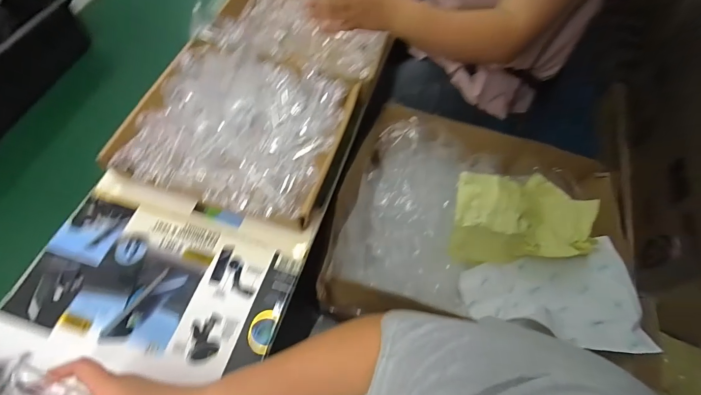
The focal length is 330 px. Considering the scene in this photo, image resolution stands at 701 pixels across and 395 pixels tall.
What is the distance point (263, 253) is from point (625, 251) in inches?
55.41

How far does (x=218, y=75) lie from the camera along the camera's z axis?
0.500 m

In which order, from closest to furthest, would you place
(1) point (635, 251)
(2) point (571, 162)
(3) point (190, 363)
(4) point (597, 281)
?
(3) point (190, 363) → (4) point (597, 281) → (2) point (571, 162) → (1) point (635, 251)

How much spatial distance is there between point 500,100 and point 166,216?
2.550 feet

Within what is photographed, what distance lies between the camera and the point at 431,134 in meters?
0.733

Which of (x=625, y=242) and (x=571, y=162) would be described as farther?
(x=625, y=242)

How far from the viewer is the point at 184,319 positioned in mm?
421

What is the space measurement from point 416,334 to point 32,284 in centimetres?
49.0

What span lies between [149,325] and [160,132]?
0.264 meters

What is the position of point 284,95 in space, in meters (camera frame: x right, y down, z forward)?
(-0.104, -0.160, 0.526)

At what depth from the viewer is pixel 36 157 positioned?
1.837ft

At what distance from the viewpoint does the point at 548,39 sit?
25.95 inches

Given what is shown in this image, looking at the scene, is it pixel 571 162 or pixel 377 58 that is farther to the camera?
pixel 571 162

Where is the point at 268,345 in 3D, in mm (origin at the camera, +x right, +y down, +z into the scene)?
(-103, 183, 417)

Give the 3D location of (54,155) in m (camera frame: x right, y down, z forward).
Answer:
(-0.505, -0.071, 0.571)

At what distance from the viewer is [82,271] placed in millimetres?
441

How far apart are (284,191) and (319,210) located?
69 mm

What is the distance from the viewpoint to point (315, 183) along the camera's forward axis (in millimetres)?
474

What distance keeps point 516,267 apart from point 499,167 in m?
0.238

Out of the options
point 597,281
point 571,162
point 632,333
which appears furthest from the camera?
point 571,162

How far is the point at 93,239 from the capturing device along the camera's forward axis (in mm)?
464

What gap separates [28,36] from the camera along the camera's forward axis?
552 millimetres
